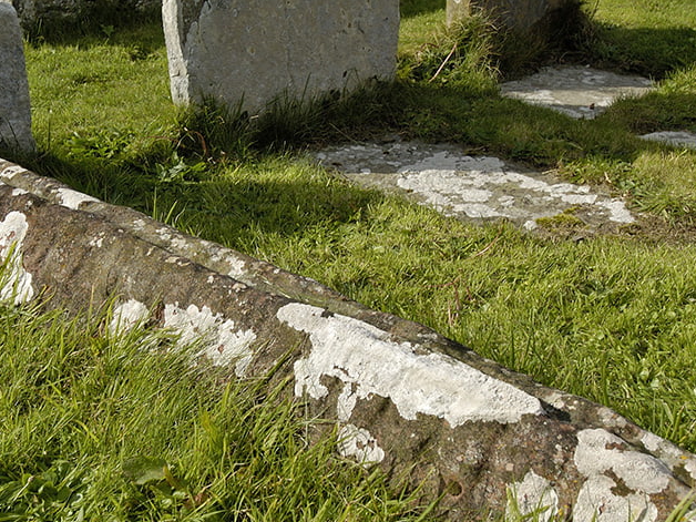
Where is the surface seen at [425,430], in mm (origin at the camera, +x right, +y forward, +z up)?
(164, 1901, -364)

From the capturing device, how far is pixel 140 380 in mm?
2192

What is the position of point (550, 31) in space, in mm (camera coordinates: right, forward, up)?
(1592, 7158, 1817)

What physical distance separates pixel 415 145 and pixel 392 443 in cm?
350

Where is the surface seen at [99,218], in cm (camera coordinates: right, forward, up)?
(-79, 272, 13)

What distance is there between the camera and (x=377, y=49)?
573cm

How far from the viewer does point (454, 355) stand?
206 cm

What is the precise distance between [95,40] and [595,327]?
5.37 meters

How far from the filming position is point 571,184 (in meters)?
4.59

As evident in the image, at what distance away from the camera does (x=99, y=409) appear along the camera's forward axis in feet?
7.04

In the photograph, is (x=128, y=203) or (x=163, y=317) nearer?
(x=163, y=317)

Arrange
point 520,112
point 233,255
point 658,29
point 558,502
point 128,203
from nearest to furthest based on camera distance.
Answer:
point 558,502, point 233,255, point 128,203, point 520,112, point 658,29

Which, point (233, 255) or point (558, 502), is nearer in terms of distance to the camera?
point (558, 502)

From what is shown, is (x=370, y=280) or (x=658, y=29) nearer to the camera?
(x=370, y=280)

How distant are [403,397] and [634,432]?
47 cm

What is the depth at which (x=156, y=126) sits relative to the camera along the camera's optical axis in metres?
4.87

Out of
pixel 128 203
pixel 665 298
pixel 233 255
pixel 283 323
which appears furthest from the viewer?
pixel 128 203

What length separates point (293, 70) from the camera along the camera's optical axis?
209 inches

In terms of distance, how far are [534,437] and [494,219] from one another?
2.42 m

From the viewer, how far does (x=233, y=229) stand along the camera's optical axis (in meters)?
3.76

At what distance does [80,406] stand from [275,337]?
1.72ft

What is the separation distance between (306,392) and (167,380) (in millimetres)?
385

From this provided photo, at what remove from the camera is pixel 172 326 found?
235 centimetres
